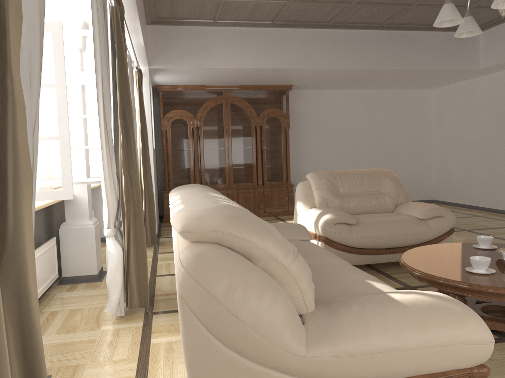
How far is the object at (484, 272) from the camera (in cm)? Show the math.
Endpoints: (465, 269), (495, 271)
Real span: about 16.9 cm
Apparent span = sqrt((495 - 465)^2 + (271 - 269)^2) = 30 px
Focal length: about 440 px
Depth = focal length * real span / apparent span = 440 * 16.9 / 30 = 247.9 cm
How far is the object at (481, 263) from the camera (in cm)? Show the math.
Endpoints: (470, 261), (490, 261)
Real span: about 11.1 cm
Apparent span = 490 - 470 = 20 px
Depth = focal length * real span / apparent span = 440 * 11.1 / 20 = 244.2 cm
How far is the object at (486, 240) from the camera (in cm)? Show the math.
Endpoints: (476, 238), (493, 238)
Real span: about 11.6 cm
Apparent span = 493 - 476 = 17 px
Depth = focal length * real span / apparent span = 440 * 11.6 / 17 = 300.2 cm
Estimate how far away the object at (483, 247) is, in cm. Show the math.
Endpoints: (472, 245), (497, 247)
Real span: about 16.9 cm
Apparent span = sqrt((497 - 472)^2 + (247 - 245)^2) = 25 px
Depth = focal length * real span / apparent span = 440 * 16.9 / 25 = 297.4 cm
